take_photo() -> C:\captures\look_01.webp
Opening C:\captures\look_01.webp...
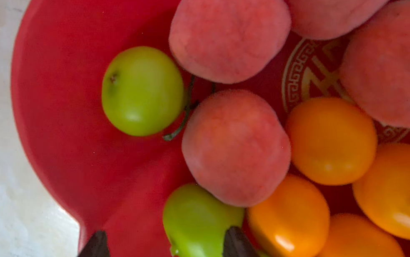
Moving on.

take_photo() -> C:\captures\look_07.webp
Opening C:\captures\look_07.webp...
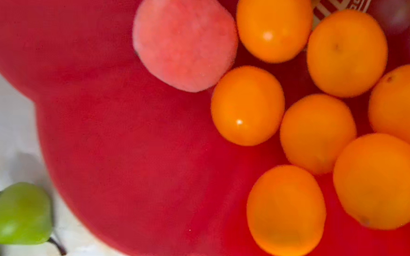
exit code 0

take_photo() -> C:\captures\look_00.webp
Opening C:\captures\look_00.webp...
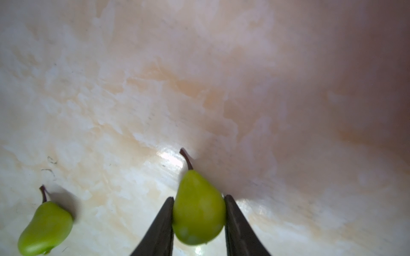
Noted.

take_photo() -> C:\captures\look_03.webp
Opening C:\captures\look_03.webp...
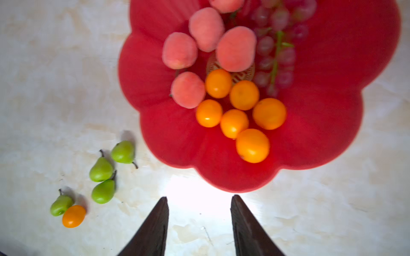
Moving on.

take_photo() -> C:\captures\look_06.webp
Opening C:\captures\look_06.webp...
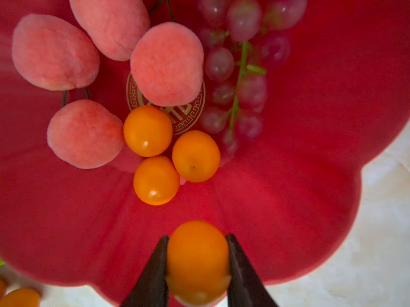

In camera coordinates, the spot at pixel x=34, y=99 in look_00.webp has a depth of 11.0 cm.
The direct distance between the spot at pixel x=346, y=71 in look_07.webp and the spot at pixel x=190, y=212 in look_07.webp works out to 8.2 cm.
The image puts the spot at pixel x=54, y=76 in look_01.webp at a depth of 9.3 cm.
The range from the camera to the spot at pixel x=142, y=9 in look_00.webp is 8.2 cm.
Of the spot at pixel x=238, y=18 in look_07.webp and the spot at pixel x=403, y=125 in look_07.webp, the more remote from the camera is the spot at pixel x=238, y=18 in look_07.webp.
